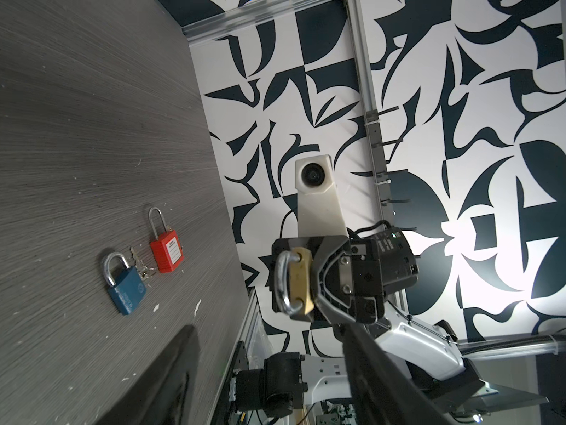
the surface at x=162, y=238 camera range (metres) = 0.327
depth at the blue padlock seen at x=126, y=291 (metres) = 0.251
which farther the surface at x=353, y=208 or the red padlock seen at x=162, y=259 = surface at x=353, y=208
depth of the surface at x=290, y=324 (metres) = 0.810
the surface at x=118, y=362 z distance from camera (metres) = 0.243
